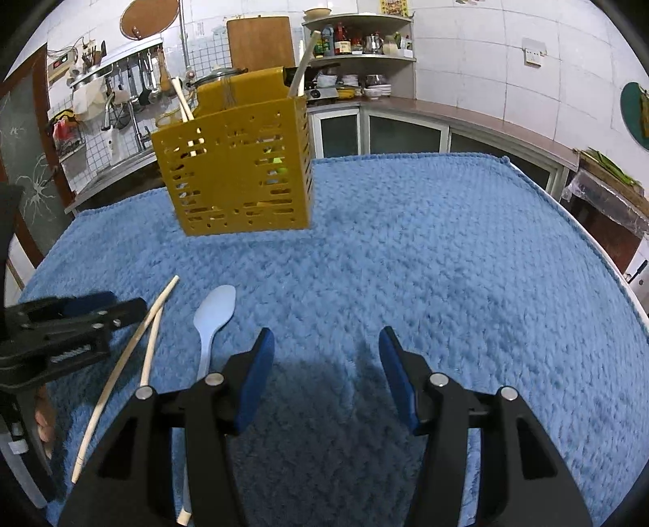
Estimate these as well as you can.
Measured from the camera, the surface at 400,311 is 6.6 in away.
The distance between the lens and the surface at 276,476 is 3.7 in.
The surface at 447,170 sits 13.8 in from the camera.
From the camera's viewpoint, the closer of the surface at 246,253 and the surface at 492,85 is the surface at 246,253.
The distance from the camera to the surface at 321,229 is 9.7 in.
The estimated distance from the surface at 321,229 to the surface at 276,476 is 8.4 in.
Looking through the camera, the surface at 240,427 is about 2.5 in away.
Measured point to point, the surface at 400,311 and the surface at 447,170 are 11.8 in apart.
